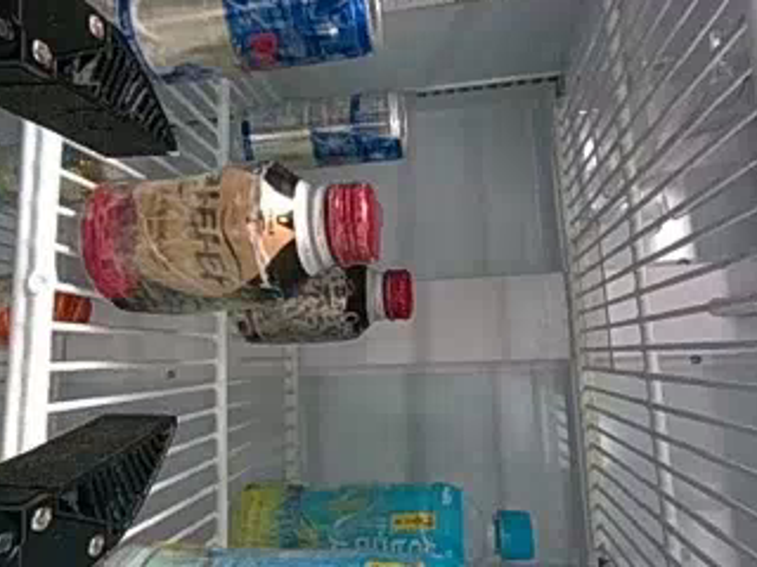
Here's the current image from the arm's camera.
1. If a short strip of tape had to go all the way around its width, which is it less likely to reach around, the cap at pixel (351, 197) or the bottle at pixel (204, 242)?
The bottle.
2. If the bottle at pixel (204, 242) should be pushed away from the cap at pixel (351, 197), do the fingers go on its right or left side in the camera image?
Right.
3. Placing ten identical items end to end, which would make the longer row: ten of the cap at pixel (351, 197) or the bottle at pixel (204, 242)?
The bottle.
4. If the cap at pixel (351, 197) rolls and bumps the bottle at pixel (204, 242), does the bottle at pixel (204, 242) get pushed left or right as the camera sees it?
Left.
